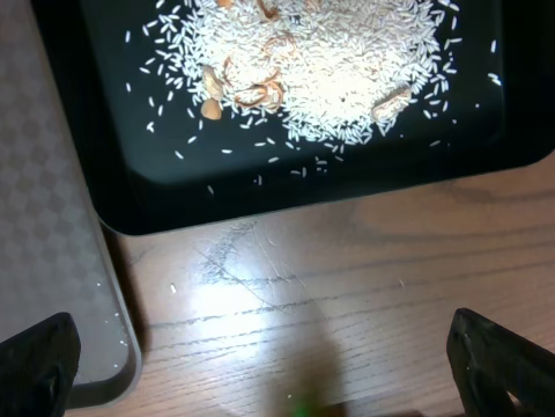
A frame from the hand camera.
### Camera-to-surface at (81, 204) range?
25.8 centimetres

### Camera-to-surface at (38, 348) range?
8.0 centimetres

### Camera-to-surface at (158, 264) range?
27.3 centimetres

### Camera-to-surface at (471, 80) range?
24.0 centimetres

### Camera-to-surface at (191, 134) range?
24.6 centimetres

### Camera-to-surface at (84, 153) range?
22.3 centimetres

